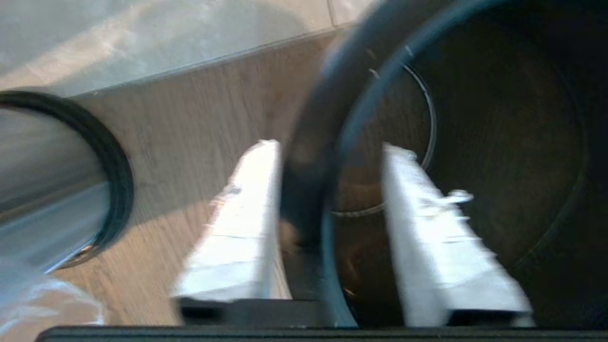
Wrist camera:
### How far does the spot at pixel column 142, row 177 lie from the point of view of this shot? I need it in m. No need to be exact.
0.42

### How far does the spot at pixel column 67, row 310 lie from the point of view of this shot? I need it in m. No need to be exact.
0.43

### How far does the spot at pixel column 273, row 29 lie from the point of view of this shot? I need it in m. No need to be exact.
0.41

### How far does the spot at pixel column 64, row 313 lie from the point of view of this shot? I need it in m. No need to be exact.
0.43

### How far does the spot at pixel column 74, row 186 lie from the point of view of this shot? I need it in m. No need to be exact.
0.36

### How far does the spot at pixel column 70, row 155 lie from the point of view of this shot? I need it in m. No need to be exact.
0.37

